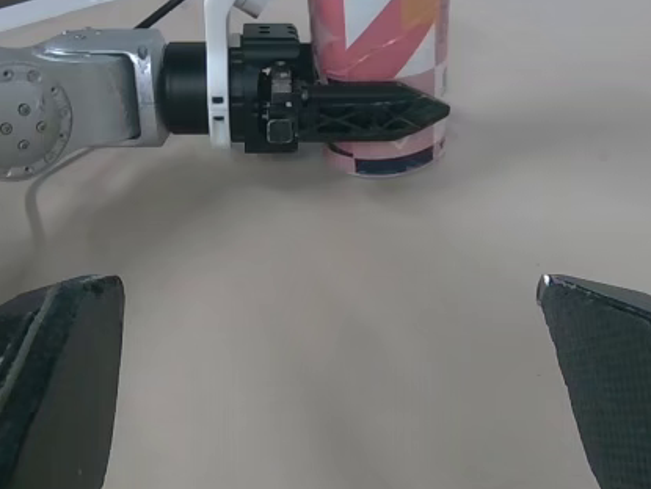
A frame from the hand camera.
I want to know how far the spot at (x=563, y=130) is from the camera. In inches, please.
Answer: 13.5 inches
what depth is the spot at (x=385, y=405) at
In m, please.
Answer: 0.204 meters
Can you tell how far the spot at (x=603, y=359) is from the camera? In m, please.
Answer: 0.087 meters
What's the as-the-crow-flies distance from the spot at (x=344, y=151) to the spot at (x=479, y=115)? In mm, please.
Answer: 99 millimeters
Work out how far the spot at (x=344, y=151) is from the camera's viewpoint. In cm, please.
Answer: 31.4 centimeters
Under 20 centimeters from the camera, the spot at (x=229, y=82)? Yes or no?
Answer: no
